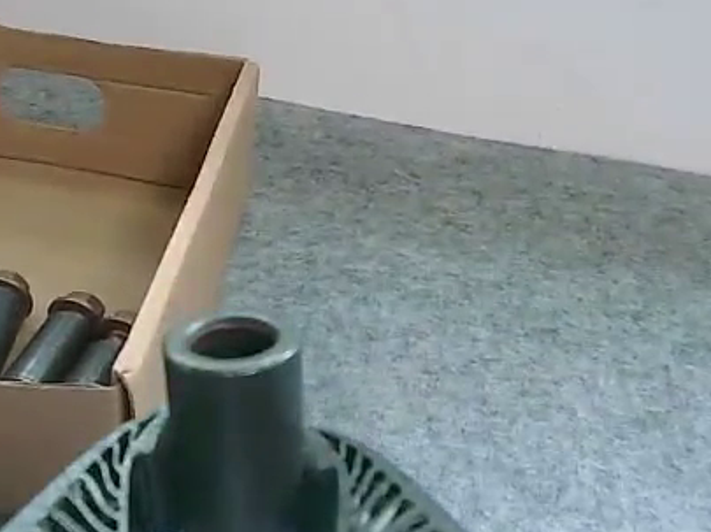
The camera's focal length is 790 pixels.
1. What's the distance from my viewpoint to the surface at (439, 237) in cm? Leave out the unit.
36.6
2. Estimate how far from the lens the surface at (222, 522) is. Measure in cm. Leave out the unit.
10.8
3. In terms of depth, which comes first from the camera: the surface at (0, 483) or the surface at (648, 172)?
surface at (0, 483)
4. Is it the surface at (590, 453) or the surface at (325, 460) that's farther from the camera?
surface at (590, 453)
